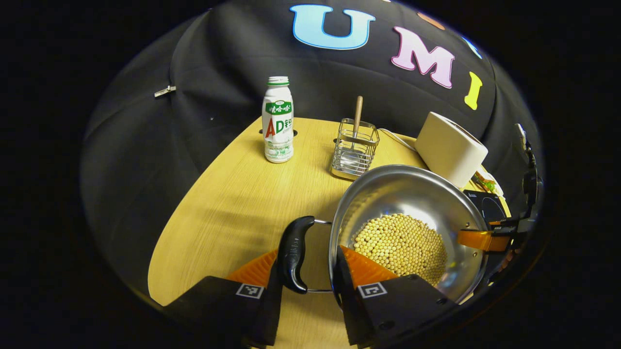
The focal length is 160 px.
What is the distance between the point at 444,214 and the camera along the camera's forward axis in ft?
0.676

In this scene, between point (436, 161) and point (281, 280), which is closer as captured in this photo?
point (281, 280)

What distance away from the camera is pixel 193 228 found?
0.177 m

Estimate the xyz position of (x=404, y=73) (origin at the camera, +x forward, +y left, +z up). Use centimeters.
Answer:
(40.6, -36.4, 47.8)

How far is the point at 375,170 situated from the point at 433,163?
30.6 cm

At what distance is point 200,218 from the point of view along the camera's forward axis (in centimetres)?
19.3

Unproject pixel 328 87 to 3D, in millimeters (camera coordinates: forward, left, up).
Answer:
(502, -54, 390)

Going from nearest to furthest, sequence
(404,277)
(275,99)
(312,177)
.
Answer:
(404,277) < (275,99) < (312,177)

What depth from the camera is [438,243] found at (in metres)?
0.180

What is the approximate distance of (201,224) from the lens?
0.609ft

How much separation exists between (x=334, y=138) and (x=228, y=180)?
0.304 metres

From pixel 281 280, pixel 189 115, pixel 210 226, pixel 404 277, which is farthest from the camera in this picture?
pixel 189 115

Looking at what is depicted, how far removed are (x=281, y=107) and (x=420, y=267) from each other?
0.368m

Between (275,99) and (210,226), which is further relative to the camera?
(275,99)

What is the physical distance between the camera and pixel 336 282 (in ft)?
0.302

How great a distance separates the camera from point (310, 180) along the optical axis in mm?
294

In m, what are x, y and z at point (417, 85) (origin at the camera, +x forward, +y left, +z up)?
(0.434, -0.439, 0.444)

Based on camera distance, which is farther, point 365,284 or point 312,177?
point 312,177

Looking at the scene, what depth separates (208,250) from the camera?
0.158 m

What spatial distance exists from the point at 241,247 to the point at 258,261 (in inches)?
3.59

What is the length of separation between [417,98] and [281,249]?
75.7cm

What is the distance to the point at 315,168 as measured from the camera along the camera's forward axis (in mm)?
323

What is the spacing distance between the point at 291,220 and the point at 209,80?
0.618 m
